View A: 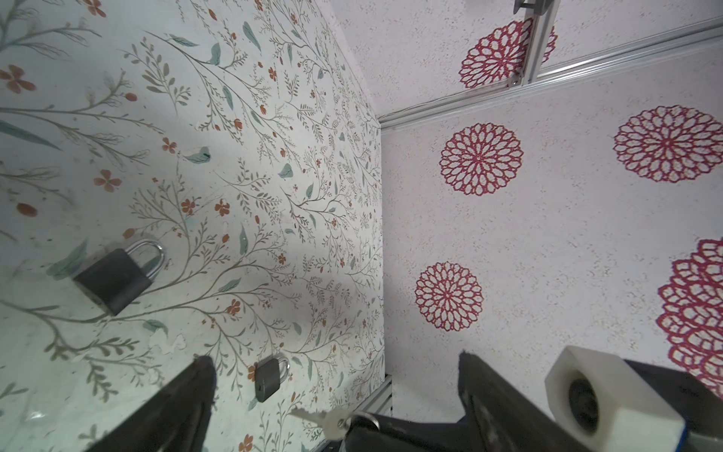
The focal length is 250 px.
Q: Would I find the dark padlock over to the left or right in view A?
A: left
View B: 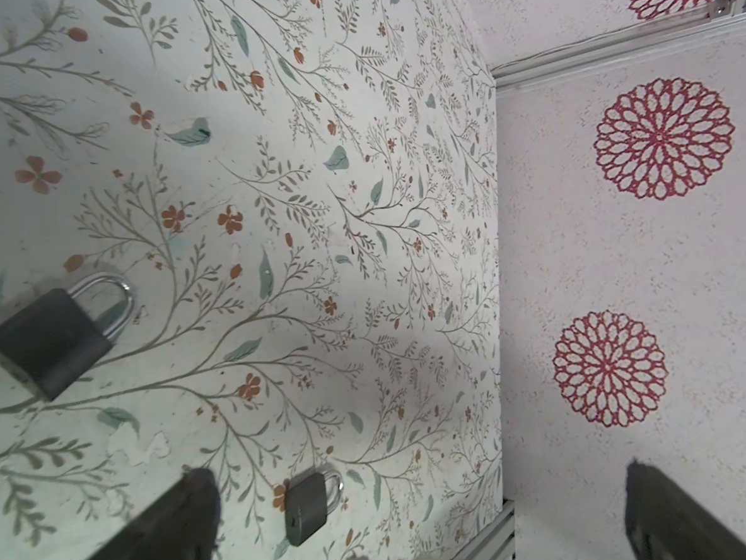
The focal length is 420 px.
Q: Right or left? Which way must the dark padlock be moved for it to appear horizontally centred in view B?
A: right
